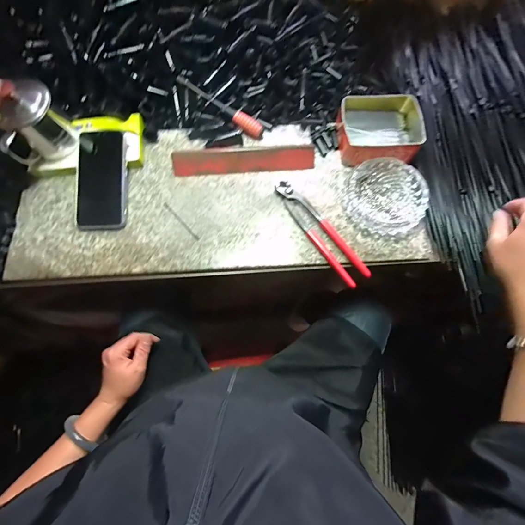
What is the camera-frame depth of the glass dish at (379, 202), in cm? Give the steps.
Edges: (341, 198), (429, 198)
Real size parallel to the image plane ≈ 13.6 cm
Size in the image = 429 - 341 = 88 px
Focal length ≈ 280 px
Depth = focal length × real size / size in the image = 280 × 13.6 / 88 = 43.3 cm
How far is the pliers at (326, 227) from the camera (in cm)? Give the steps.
Edges: (275, 188), (356, 284)
Real size parallel to the image plane ≈ 19.2 cm
Size in the image = √((356 - 275)² + (284 - 188)²) = 126 px
Depth = focal length × real size / size in the image = 280 × 19.2 / 126 = 42.7 cm
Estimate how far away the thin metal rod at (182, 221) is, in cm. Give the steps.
Edges: (164, 203), (198, 240)
Real size parallel to the image plane ≈ 8.0 cm
Size in the image = √((198 - 164)² + (240 - 203)²) = 50 px
Depth = focal length × real size / size in the image = 280 × 8.0 / 50 = 44.8 cm
